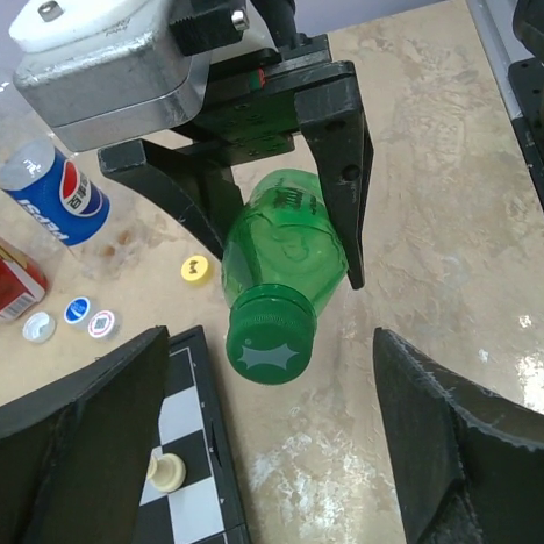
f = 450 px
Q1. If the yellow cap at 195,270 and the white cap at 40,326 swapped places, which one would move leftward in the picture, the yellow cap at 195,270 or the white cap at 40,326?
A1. the yellow cap

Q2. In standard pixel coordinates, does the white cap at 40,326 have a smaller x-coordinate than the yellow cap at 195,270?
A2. yes

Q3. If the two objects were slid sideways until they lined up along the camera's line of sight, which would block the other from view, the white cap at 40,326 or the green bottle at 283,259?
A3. the green bottle

